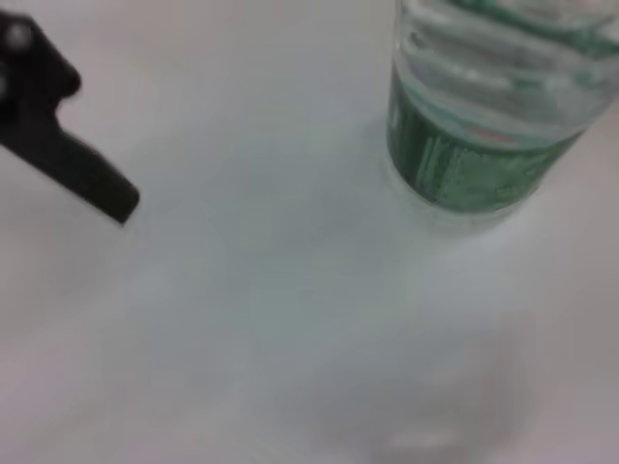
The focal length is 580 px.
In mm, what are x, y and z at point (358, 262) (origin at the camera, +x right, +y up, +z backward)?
(17, -11, -230)

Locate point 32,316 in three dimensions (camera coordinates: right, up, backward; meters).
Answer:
(-0.111, -0.033, -0.232)

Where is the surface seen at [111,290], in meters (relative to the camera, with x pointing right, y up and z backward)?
(-0.081, -0.023, -0.233)

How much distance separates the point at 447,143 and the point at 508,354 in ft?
0.32

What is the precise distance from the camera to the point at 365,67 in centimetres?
25.1

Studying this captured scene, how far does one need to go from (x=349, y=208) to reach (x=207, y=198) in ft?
0.19

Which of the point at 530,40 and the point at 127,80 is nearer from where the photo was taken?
the point at 530,40

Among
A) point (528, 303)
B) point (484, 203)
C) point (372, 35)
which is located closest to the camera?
point (484, 203)

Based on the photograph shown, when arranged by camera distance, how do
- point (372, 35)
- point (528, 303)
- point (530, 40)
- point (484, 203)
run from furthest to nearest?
point (372, 35), point (528, 303), point (484, 203), point (530, 40)

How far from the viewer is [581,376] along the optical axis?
0.702 ft

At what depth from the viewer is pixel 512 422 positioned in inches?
8.32

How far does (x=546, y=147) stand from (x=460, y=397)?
0.338 feet

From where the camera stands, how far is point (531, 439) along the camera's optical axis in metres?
0.21

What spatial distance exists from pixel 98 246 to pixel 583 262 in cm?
19.0

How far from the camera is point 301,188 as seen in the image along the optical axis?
23.9 cm

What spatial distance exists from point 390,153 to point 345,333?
0.07 m

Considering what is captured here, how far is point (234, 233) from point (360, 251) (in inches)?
2.01

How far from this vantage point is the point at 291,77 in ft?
0.83

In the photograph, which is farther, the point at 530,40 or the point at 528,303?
the point at 528,303

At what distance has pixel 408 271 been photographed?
228mm

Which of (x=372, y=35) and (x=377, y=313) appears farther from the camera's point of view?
(x=372, y=35)

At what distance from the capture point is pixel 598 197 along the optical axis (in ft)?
0.76

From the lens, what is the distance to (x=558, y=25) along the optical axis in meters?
0.12
